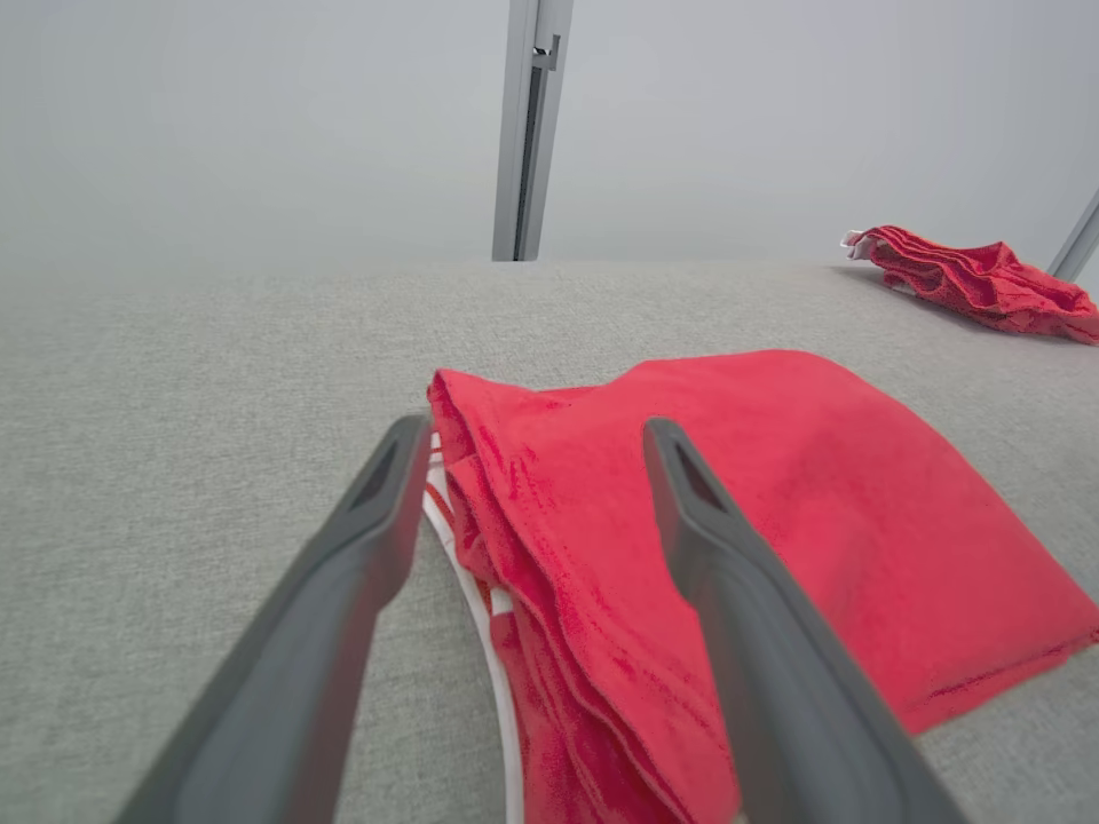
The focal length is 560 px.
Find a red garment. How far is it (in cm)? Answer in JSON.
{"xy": [979, 282], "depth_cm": 42.3}
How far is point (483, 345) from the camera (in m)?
0.31
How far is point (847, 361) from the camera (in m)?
0.35
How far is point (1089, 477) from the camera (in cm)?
28.9
